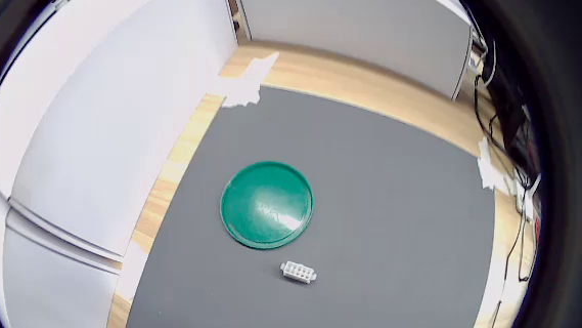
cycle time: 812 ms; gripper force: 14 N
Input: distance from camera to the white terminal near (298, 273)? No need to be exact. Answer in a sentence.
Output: Looking through the camera, the white terminal near (298, 273) is about 23 cm away.
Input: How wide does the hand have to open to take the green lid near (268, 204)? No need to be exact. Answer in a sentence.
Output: The real-world width of the green lid near (268, 204) is close to 9 cm.
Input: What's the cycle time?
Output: 812 ms
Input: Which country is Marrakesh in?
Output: Morocco
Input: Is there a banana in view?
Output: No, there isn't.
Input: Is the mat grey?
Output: Yes, it's grey.
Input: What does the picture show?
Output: A round green lid-like disc and a small white plastic connector lie on a grey mat, with white panels around a wooden surface.
